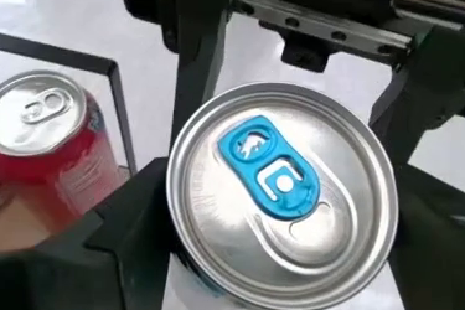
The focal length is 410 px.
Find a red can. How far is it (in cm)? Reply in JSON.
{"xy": [47, 150], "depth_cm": 19.9}
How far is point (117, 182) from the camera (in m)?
0.278
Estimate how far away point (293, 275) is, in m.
0.080
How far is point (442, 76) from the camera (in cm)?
14.7
